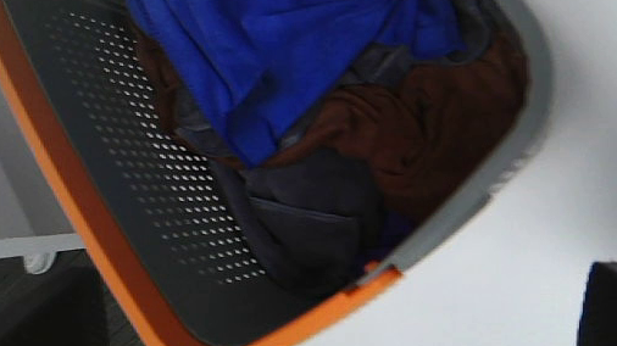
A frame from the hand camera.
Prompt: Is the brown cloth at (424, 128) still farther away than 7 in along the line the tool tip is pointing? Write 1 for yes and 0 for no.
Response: 1

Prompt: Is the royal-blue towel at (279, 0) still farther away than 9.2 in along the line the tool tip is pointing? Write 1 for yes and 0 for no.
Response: 1

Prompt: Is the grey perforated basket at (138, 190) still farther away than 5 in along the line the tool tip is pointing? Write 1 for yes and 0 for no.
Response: 1

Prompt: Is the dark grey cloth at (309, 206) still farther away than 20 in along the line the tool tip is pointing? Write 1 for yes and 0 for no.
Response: 0

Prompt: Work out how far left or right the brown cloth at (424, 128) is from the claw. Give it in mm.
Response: right by 63

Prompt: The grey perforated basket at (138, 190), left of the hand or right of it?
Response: left

